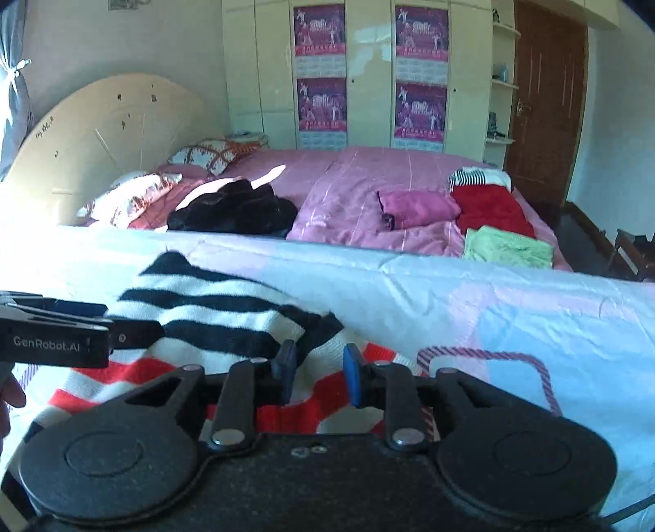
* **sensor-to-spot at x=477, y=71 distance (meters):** 1.62
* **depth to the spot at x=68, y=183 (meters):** 0.95
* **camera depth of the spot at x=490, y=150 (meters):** 2.18
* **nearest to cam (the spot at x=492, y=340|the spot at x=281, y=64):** spot at x=492, y=340
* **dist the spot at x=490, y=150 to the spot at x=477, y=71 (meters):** 0.77
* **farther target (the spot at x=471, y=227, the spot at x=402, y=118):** spot at x=402, y=118
